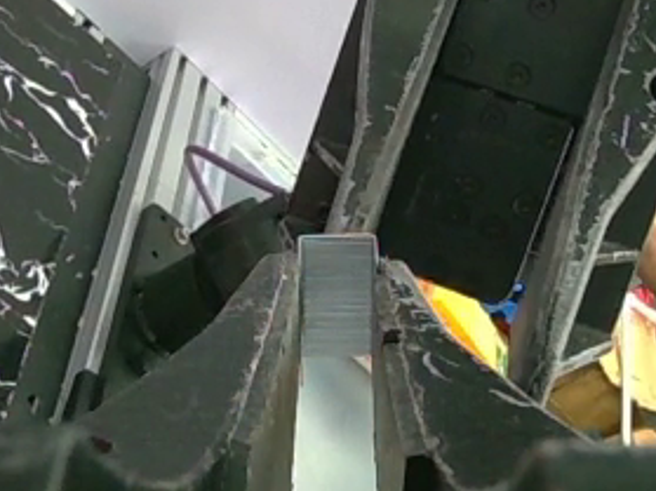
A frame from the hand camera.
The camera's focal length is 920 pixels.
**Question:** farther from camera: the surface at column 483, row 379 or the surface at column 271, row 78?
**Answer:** the surface at column 271, row 78

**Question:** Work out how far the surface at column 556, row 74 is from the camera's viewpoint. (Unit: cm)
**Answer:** 22.1 cm

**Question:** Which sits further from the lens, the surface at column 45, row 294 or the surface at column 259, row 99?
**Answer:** the surface at column 259, row 99

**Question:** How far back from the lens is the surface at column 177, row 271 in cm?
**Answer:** 63.5 cm

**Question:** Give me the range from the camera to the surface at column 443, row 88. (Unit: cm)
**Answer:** 22.6 cm

